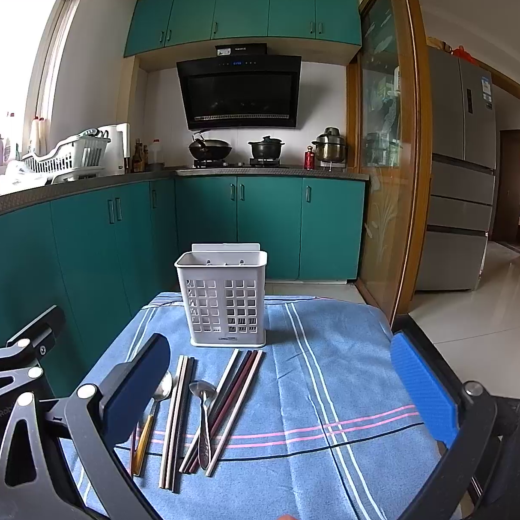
> Before the grasp: does the white basket seen at (222, 277) fit within a 8 cm grip aperture?
A. Yes
B. No
B.
> Which one is more in the foreground, the blue cloth or the white basket seen at (222, 277)?
A. the white basket
B. the blue cloth
B.
> What is the direct line distance between the white basket seen at (222, 277) and the blue cloth seen at (331, 444)?
A. 28.4 cm
B. 15.7 cm
C. 51.2 cm
A.
